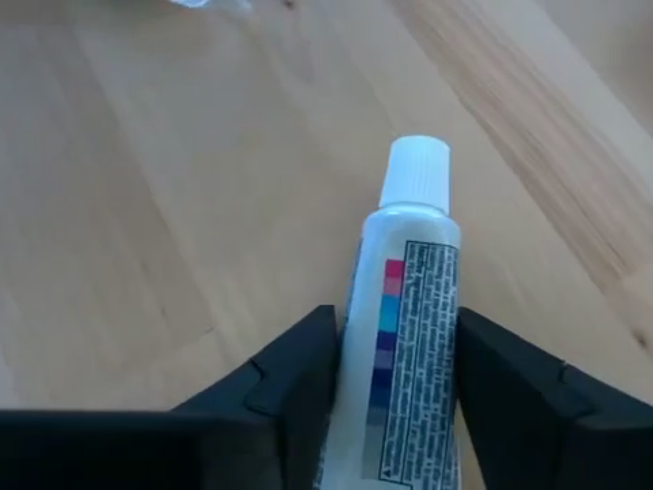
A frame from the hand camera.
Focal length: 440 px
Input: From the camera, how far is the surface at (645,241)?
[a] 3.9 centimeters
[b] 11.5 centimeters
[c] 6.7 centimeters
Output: [b]
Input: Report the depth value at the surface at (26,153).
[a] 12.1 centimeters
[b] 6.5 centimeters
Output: [a]
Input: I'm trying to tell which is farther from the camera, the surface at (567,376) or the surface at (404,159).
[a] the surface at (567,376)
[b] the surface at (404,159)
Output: [b]
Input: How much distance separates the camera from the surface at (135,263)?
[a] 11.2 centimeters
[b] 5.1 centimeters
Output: [a]
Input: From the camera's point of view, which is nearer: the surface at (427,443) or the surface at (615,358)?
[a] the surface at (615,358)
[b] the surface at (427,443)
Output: [b]
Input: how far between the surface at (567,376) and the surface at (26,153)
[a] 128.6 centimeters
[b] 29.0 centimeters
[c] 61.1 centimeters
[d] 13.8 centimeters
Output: [d]
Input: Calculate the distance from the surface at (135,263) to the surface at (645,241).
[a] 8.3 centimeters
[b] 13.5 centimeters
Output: [b]
